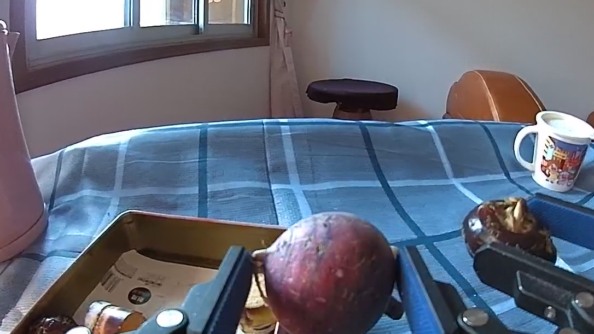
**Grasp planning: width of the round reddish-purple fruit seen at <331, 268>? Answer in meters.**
0.046 meters

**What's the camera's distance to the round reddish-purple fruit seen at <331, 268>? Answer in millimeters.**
103 millimeters

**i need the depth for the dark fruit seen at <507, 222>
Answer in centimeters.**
12.0 centimeters

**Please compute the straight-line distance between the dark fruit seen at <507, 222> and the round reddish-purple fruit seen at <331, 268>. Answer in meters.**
0.075 meters

